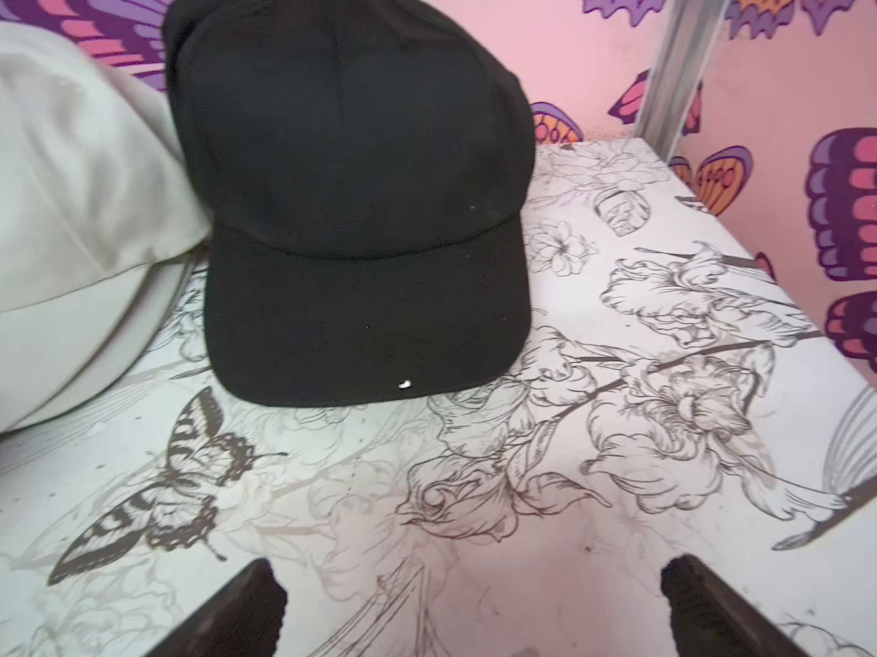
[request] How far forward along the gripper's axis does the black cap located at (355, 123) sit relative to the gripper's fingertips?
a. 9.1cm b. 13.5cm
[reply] b
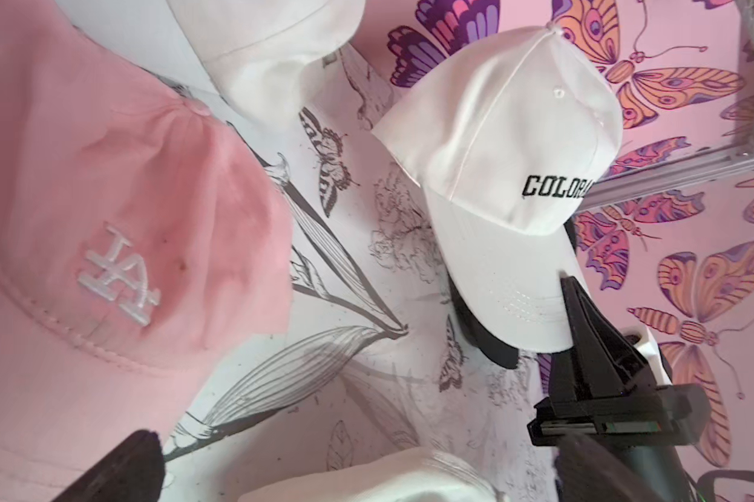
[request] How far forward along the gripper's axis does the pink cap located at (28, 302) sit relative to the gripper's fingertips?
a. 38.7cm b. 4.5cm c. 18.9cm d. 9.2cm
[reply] b
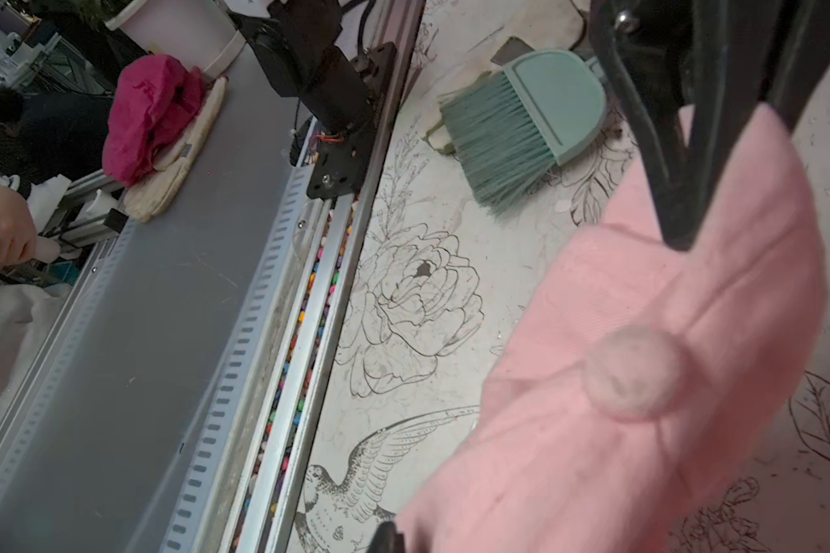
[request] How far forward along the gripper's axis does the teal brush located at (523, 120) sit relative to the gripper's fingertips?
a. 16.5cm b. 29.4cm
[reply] b
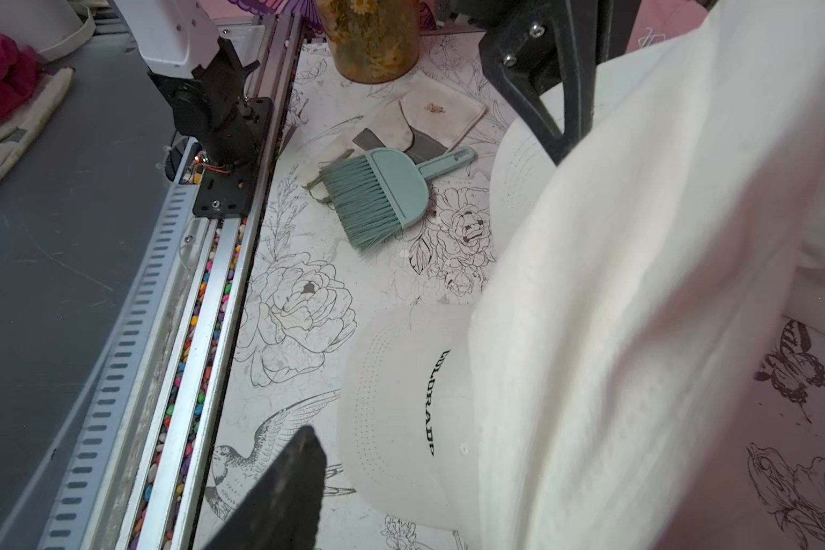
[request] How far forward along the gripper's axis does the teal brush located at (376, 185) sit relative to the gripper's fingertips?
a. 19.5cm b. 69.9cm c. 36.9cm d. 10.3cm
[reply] c
